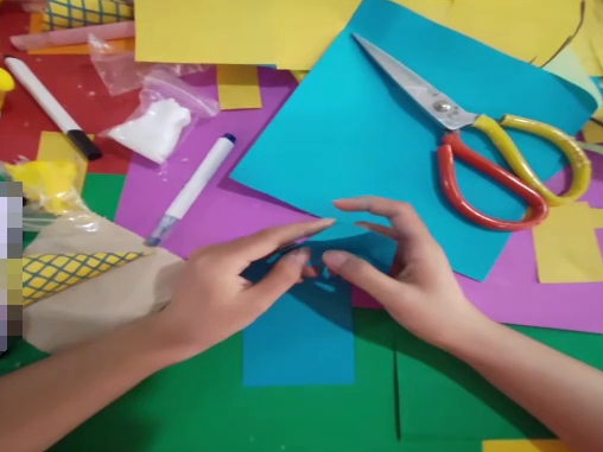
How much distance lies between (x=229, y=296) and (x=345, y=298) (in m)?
0.097

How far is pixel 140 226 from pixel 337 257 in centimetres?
15.4

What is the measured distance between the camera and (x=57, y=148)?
28.4 centimetres

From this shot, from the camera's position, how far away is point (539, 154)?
0.974 ft

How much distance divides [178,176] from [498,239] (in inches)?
9.82

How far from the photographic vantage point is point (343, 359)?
256 millimetres

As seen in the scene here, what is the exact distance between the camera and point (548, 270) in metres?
0.278

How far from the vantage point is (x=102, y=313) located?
25.3 cm

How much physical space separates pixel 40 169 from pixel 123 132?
2.57 inches

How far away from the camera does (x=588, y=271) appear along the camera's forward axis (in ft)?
0.917

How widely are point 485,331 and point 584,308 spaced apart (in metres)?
0.107

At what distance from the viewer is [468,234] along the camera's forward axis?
0.281m

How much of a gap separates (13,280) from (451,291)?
0.916 ft

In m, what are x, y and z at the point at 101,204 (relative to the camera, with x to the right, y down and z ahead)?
(-0.151, -0.021, 0.278)

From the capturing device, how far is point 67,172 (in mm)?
263

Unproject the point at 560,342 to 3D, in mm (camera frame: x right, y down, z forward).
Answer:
(185, 111, 266)

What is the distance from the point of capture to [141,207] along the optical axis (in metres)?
0.277

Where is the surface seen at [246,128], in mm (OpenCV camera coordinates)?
(-43, -101, 293)
